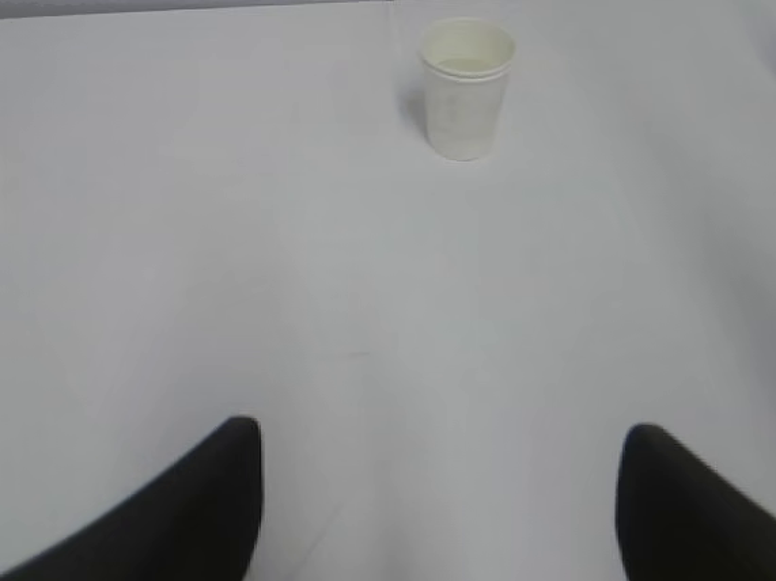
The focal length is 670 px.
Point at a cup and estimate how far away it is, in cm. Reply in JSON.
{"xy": [466, 53], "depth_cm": 51.0}
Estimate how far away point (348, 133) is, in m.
0.532
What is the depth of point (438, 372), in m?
0.397
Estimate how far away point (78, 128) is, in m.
0.520
